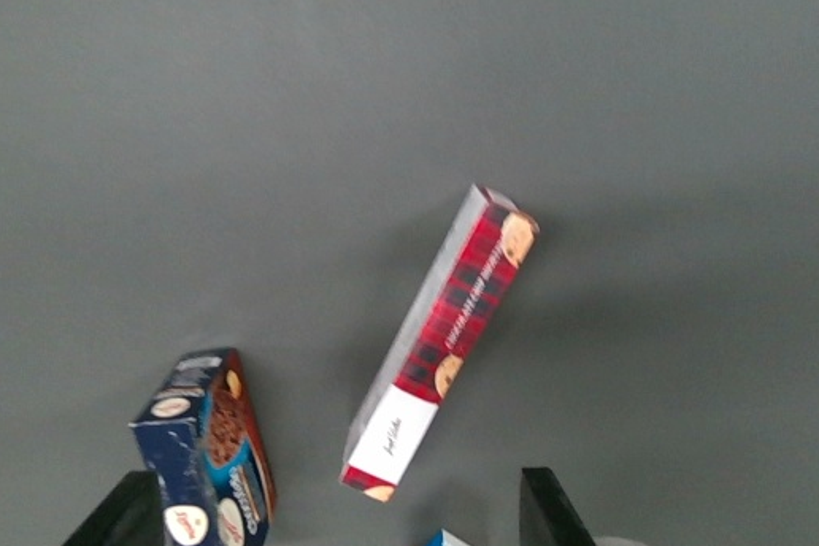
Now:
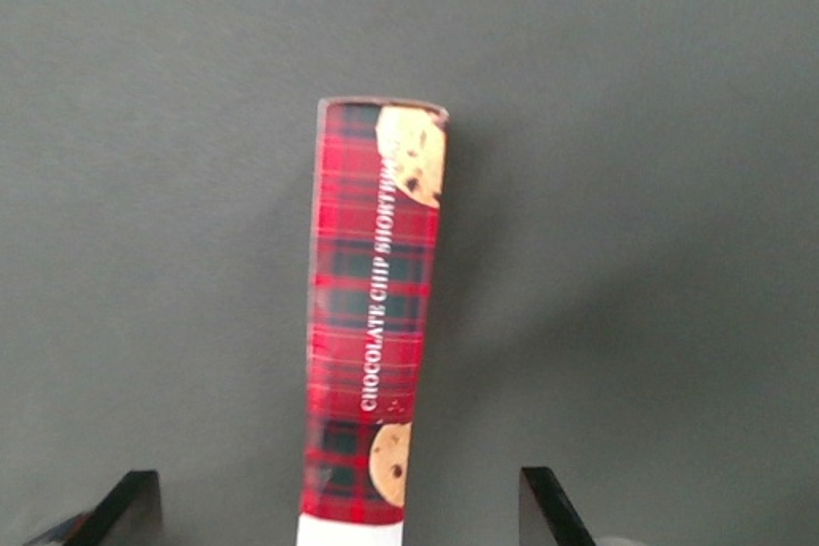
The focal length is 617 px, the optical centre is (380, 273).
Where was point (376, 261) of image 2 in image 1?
[479, 280]
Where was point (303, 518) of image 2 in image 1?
[394, 386]
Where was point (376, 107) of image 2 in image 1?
[507, 211]
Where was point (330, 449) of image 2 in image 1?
[422, 358]
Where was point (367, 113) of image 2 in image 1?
[501, 212]
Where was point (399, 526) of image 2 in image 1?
[437, 406]
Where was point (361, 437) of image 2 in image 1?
[438, 357]
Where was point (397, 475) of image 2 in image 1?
[447, 382]
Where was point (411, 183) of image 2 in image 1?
[510, 252]
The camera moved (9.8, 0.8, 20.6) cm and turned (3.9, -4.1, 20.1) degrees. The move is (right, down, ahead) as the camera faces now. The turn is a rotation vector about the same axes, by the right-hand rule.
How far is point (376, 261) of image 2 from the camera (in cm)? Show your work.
Same point in image 1: (479, 280)
Lens distortion: small
With the camera's turn undone = (479, 280) rotated by (-3.9, 4.1, -20.1) degrees = (528, 279)
Disparity in x = 528 - 376 = 152 px
Pixels from centre = 528 - 380 = 148 px
Depth = (focal length * move right - pixels from centre * move ahead) / disparity = (617 * 9.8 - 148 * 20.6) / 152 = (6046.6 - 3048.8) / 152 = 2997.8 / 152 = 19.7 cm
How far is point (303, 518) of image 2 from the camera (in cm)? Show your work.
Same point in image 1: (394, 386)
Lens distortion: small
With the camera's turn undone = (394, 386) rotated by (-3.9, 4.1, -20.1) degrees = (484, 410)
Disparity in x = 484 - 303 = 181 px
Pixels from centre = 484 - 380 = 104 px
Depth = (focal length * move right - pixels from centre * move ahead) / disparity = (617 * 9.8 - 104 * 20.6) / 181 = (6046.6 - 2142.4) / 181 = 3904.2 / 181 = 21.6 cm
